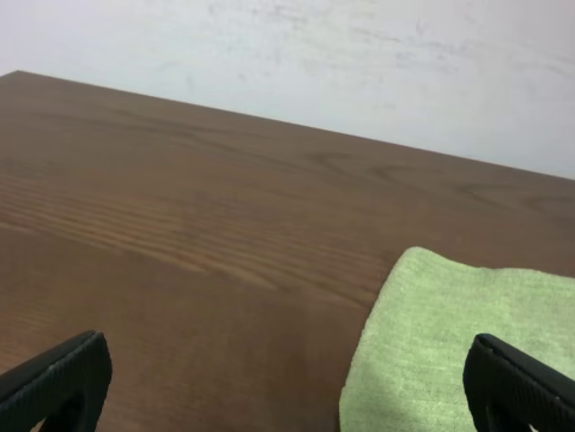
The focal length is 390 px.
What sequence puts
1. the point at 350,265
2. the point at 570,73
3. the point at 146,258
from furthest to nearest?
the point at 570,73, the point at 350,265, the point at 146,258

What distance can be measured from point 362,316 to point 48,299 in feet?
0.80

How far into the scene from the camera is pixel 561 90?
54.9 cm

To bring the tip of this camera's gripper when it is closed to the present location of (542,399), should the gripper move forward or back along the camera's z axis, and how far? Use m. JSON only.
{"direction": "back", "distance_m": 0.027}

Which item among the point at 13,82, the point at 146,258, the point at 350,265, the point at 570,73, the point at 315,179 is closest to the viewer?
the point at 146,258

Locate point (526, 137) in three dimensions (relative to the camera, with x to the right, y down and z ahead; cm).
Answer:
(36.3, -11.9, 59.0)

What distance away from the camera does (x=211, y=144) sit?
528mm

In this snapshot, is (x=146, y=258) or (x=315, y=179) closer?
(x=146, y=258)

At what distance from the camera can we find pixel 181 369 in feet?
0.85

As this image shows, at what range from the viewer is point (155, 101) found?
62.6 cm

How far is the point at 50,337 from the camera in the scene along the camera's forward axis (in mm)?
265

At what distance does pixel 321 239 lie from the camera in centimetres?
39.3

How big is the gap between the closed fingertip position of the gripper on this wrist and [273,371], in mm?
188

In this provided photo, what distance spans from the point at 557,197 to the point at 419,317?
1.185ft

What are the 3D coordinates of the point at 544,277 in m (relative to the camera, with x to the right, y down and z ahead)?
(0.243, 0.058, 0.366)

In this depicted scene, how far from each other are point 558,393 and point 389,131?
0.59 metres

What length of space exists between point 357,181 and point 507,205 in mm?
197

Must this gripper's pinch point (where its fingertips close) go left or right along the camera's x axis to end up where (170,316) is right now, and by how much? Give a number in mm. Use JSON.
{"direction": "left", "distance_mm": 87}

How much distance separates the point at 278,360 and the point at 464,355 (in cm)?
14.5

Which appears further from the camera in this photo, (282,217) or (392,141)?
(392,141)

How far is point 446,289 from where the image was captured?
354 millimetres

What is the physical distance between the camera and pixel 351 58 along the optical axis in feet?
1.90

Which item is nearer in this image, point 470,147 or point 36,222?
point 36,222

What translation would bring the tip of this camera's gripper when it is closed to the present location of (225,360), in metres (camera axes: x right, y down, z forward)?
(-0.041, 0.067, 0.175)

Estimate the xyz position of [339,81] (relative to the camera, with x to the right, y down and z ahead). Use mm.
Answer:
(80, -207, 599)

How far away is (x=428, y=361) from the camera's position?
291 mm

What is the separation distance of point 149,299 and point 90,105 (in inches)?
15.99
